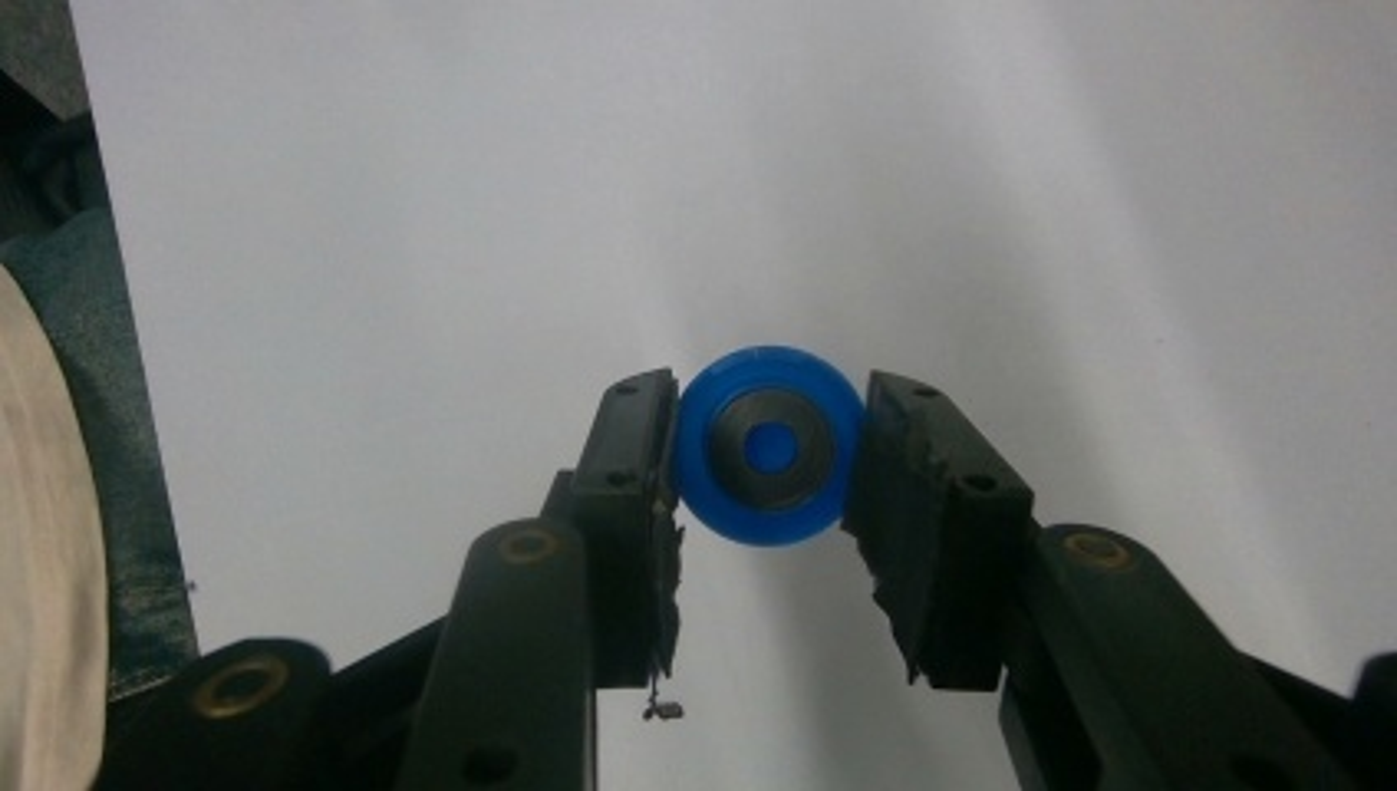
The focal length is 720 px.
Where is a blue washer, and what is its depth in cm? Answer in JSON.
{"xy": [752, 370], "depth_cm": 10.1}
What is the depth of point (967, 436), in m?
0.08
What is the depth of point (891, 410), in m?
0.09
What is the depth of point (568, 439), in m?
0.18
